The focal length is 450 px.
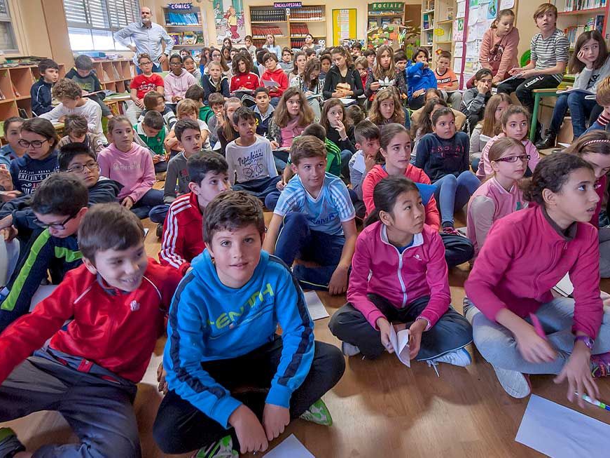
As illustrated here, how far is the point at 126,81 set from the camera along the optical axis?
8.40 meters

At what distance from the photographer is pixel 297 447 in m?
1.25

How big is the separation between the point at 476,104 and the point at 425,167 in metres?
1.94

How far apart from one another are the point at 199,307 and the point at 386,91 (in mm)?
2875

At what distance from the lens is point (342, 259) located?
200 cm

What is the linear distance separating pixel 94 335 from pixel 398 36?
10.9 metres

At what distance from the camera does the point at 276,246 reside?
2.06 metres

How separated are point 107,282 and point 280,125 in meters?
2.76

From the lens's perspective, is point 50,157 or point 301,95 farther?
point 301,95

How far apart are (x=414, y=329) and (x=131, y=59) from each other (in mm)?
8791

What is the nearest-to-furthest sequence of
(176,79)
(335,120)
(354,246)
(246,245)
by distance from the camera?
(246,245) → (354,246) → (335,120) → (176,79)

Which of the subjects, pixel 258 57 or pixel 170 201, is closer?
pixel 170 201

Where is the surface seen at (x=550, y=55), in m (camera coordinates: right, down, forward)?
(2.44, -1.72, 4.50)

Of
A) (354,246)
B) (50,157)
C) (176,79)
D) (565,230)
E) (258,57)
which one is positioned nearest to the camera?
(565,230)

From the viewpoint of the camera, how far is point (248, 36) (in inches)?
384

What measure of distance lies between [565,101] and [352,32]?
26.7 feet

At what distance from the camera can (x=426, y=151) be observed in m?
2.98

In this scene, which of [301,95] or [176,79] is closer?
[301,95]

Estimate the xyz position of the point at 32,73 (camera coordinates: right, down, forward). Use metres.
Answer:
(-3.28, -1.87, 5.45)

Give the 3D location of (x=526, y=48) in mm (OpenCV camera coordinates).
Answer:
(2506, -2038, 5138)

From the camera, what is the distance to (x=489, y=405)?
1.39 m

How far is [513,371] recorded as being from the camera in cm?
140

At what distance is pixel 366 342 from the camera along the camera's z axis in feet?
5.03
